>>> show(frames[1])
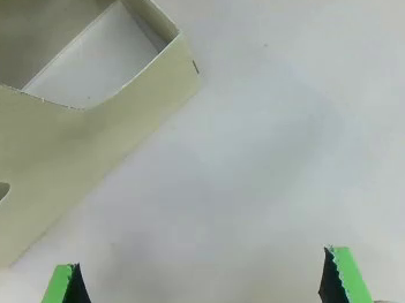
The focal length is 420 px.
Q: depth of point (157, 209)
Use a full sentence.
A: Point (157, 209) has a depth from the camera of 0.245 m.
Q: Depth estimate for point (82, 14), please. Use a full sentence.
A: Point (82, 14) sits 0.240 m from the camera.
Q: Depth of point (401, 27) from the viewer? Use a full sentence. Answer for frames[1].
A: Point (401, 27) is at a depth of 0.235 m.
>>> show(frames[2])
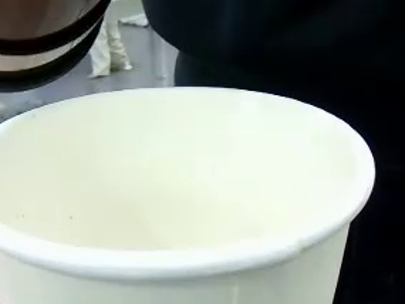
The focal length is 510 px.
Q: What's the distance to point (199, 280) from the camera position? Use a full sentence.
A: Along the camera's viewing axis, point (199, 280) is 0.066 m out.
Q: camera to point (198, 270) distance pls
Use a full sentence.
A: From where the picture was taken, point (198, 270) is about 0.065 m away.
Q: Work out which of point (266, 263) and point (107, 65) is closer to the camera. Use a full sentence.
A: Out of point (266, 263) and point (107, 65), closest to the camera is point (266, 263).
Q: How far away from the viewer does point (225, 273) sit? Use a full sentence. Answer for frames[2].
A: Relative to the camera, point (225, 273) sits at a depth of 0.066 m.
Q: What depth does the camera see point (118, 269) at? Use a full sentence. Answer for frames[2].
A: The camera depth at point (118, 269) is 0.064 m.
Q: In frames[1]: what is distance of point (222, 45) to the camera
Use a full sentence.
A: Along the camera's viewing axis, point (222, 45) is 0.248 m out.
